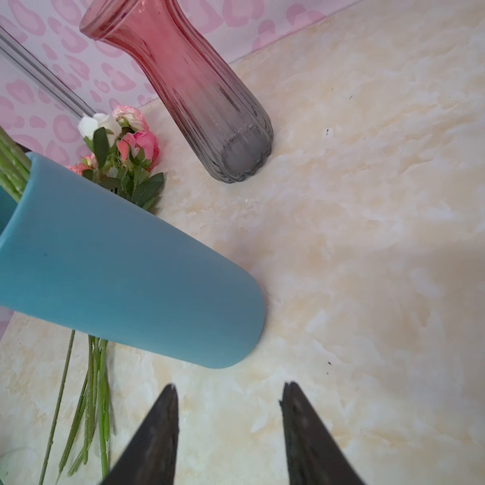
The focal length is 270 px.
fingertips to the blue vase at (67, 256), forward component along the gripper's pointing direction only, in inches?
Roughly 2.0 in.
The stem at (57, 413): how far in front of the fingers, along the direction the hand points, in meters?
Roughly 0.180 m.
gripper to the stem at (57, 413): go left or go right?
Left.
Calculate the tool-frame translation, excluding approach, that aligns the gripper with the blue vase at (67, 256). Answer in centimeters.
7.5 cm to the left; 2.4 cm up.
